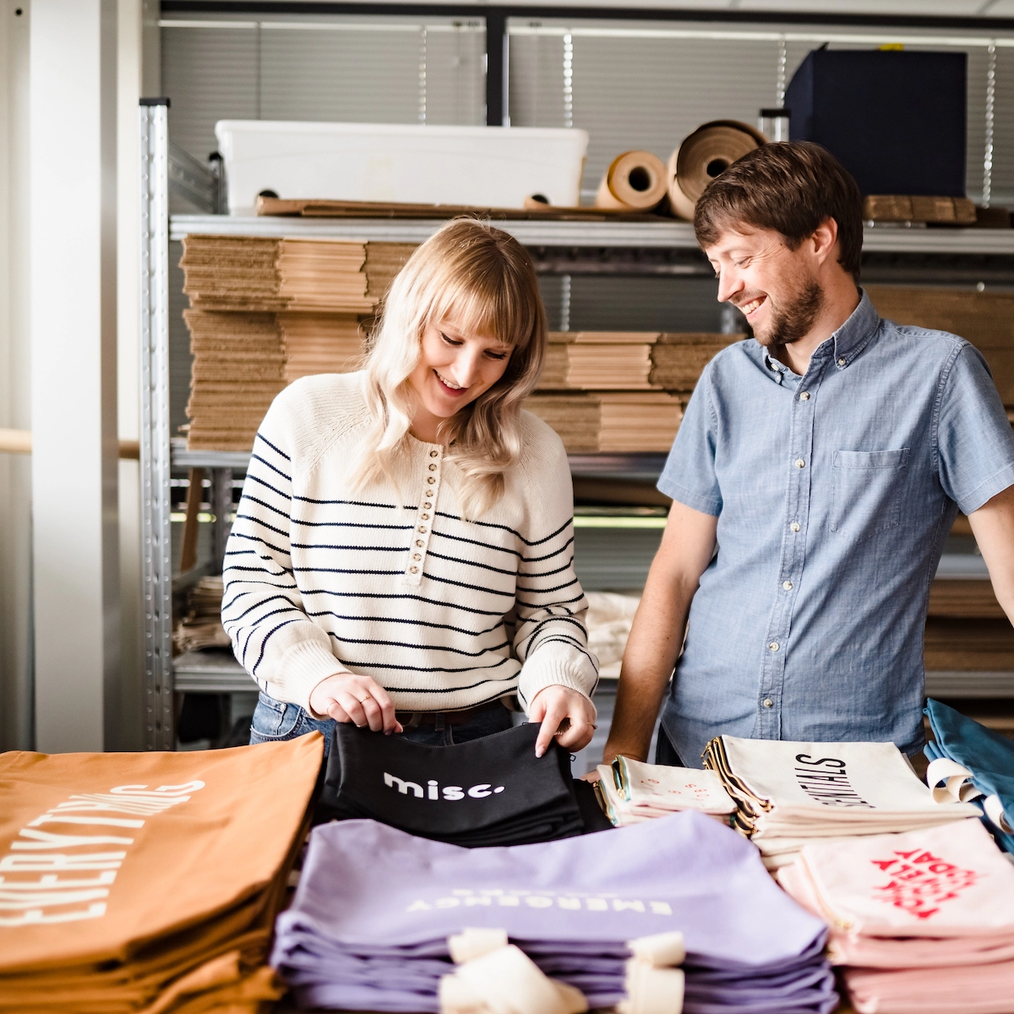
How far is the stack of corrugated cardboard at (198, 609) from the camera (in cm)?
250.2
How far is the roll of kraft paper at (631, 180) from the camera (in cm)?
237.1
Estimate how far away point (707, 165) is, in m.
2.340
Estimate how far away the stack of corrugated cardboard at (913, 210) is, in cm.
237.7
